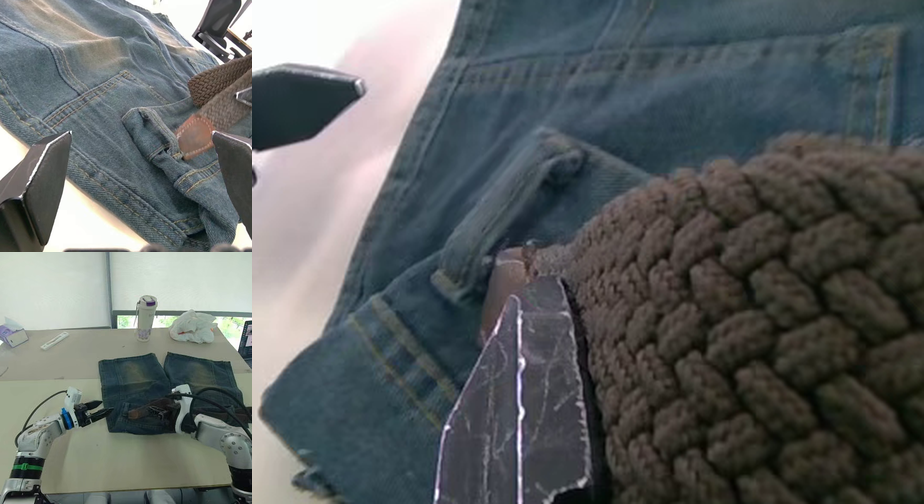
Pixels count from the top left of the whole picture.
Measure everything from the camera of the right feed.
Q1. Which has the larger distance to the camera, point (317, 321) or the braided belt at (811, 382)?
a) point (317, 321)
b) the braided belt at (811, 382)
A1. a

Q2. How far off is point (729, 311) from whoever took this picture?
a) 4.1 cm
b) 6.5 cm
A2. b

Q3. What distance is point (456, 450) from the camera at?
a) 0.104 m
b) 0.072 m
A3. b

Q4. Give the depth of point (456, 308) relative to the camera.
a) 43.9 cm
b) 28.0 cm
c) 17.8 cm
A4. c

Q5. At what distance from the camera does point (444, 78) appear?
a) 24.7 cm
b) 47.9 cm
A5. a

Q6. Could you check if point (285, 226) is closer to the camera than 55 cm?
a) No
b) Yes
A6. b

